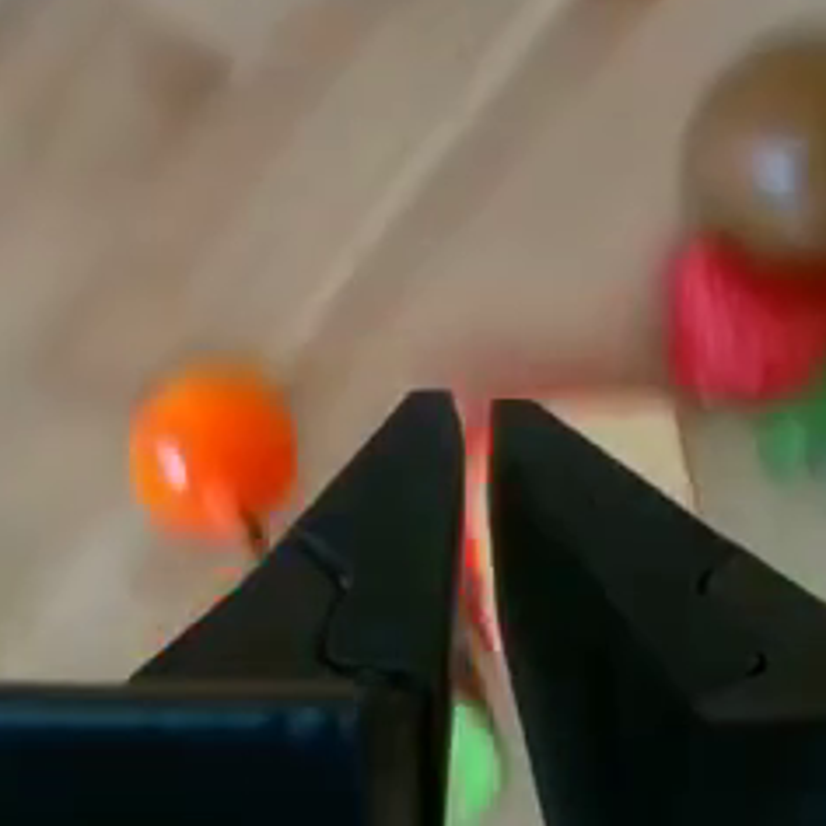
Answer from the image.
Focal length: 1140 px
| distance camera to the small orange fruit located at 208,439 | 21 cm |
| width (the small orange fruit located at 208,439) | 3 cm |
